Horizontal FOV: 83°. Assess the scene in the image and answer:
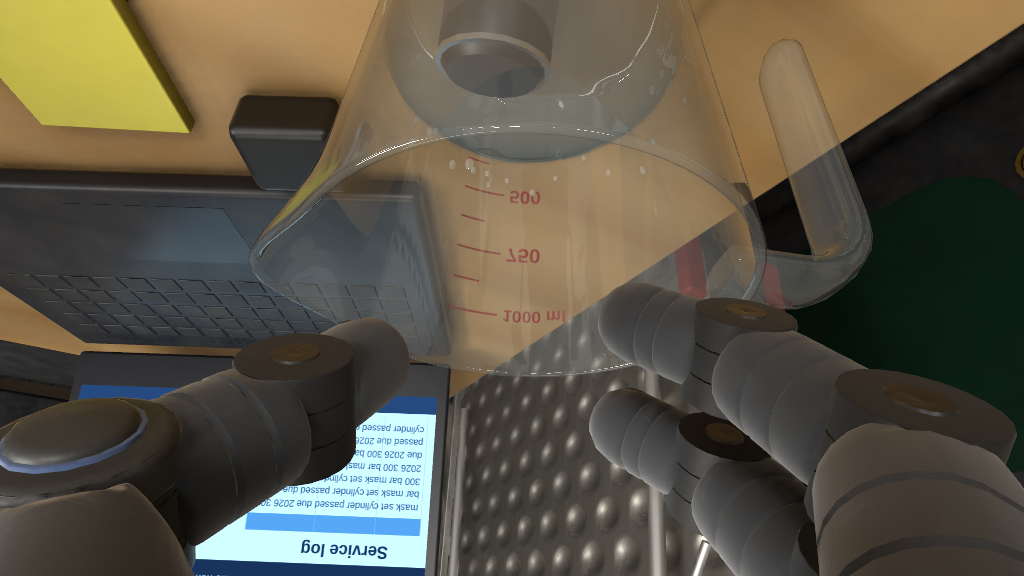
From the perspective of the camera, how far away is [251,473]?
10.0 cm

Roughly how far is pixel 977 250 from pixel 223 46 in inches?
43.91

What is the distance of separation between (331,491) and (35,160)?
1.026 ft

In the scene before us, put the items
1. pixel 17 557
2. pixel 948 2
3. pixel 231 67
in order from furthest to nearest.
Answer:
1. pixel 231 67
2. pixel 948 2
3. pixel 17 557

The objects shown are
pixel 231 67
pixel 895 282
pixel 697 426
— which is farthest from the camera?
pixel 895 282

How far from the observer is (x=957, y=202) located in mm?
983

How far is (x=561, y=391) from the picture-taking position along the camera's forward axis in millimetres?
1113

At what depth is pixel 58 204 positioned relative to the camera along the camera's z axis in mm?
341

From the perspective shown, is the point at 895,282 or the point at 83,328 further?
the point at 895,282

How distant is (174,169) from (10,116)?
0.078 metres

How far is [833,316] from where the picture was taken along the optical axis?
1.123 metres

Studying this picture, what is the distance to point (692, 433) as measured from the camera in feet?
0.441

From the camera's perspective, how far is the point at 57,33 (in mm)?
248

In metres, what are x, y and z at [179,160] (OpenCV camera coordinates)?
(-0.190, -0.073, 0.328)

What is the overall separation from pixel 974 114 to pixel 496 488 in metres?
1.133

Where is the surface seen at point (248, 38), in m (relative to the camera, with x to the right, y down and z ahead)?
(-0.118, -0.111, 0.257)

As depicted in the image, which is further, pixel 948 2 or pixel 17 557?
pixel 948 2

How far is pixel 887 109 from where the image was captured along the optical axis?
0.915 feet

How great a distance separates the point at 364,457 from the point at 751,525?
42.8 cm

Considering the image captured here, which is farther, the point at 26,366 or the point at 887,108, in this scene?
the point at 26,366

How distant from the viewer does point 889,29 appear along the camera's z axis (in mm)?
242

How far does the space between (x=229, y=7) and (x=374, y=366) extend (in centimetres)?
19.7

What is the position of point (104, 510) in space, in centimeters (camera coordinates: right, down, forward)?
(-5.1, 2.8, 7.2)
